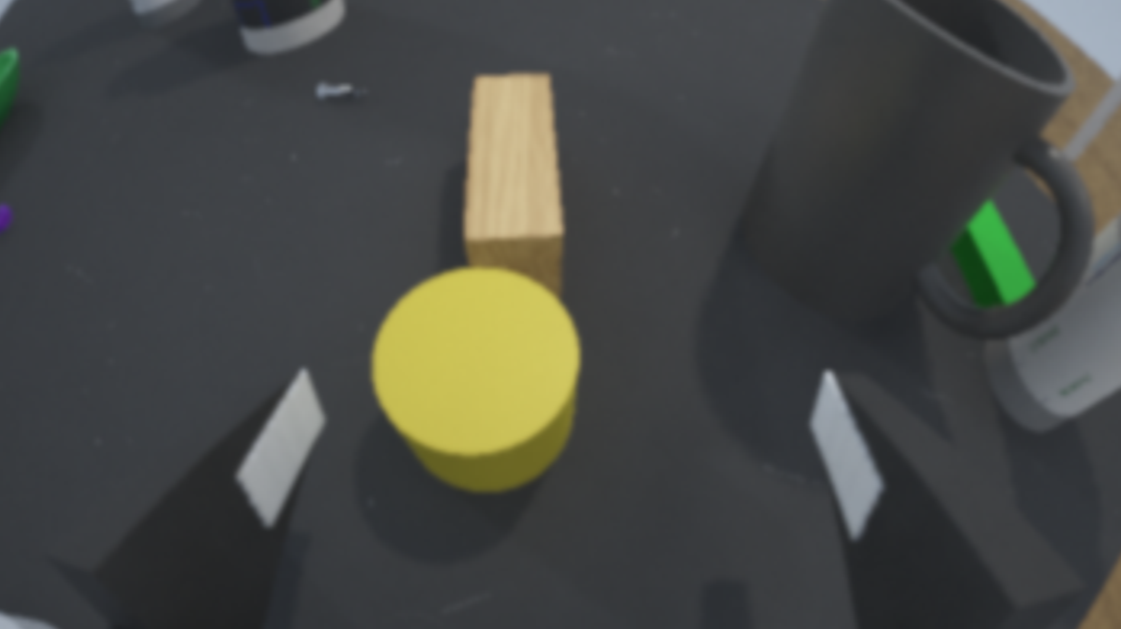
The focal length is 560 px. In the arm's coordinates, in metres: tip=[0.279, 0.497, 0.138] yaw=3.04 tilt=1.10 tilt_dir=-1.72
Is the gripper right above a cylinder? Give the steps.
Cylinder: pixel (480, 377)
Going straight down, the gripper lands at: (555, 466)
Offset right in the picture ≈ -0.017 m
Offset up in the picture ≈ 0.009 m
Picture right, in the arm's axes = (cos(yaw), sin(yaw)) = (cos(3.04), sin(3.04)) = (-0.995, 0.101)
Picture up, in the arm's axes = (-sin(yaw), cos(yaw)) = (-0.101, -0.995)
Move = offset right × picture right + offset up × picture up = -0.017 × (-0.995, 0.101) + 0.009 × (-0.101, -0.995) = (0.016, -0.011) m
Target = tip + move = (0.279, 0.497) + (0.016, -0.011) = (0.295, 0.486) m
Distance to move = √(0.016² + (-0.011)²) = 0.019 m
Lined up (within 0.02 m)? 0.019 < 0.02, so yes
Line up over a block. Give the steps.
Block: pixel (515, 181)
Going straight down, the gripper lands at: (555, 466)
Offset right in the picture ≈ -0.015 m
Offset up in the picture ≈ 0.069 m
Picture right, in the arm's axes = (cos(yaw), sin(yaw)) = (cos(3.04), sin(3.04)) = (-0.995, 0.101)
Picture up, in the arm's axes = (-sin(yaw), cos(yaw)) = (-0.101, -0.995)
Move = offset right × picture right + offset up × picture up = -0.015 × (-0.995, 0.101) + 0.069 × (-0.101, -0.995) = (0.008, -0.070) m
Target = tip + move = (0.279, 0.497) + (0.008, -0.070) = (0.287, 0.427) m
Distance to move = √(0.008² + (-0.070)²) = 0.070 m
Already lined up (within 0.02 m)? 0.070 ≥ 0.02, so no
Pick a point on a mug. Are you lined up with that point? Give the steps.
Mug: pixel (913, 146)
Going straight down, the gripper lands at: (555, 466)
Offset right in the picture ≈ 0.081 m
Offset up in the picture ≈ 0.056 m
Picture right, in the arm's axes = (cos(yaw), sin(yaw)) = (cos(3.04), sin(3.04)) = (-0.995, 0.101)
Picture up, in the arm's axes = (-sin(yaw), cos(yaw)) = (-0.101, -0.995)
Move = offset right × picture right + offset up × picture up = 0.081 × (-0.995, 0.101) + 0.056 × (-0.101, -0.995) = (-0.086, -0.048) m
Target = tip + move = (0.279, 0.497) + (-0.086, -0.048) = (0.193, 0.449) m
Distance to move = √((-0.086)² + (-0.048)²) = 0.098 m
Lined up (within 0.02 m)? 0.098 ≥ 0.02, so no
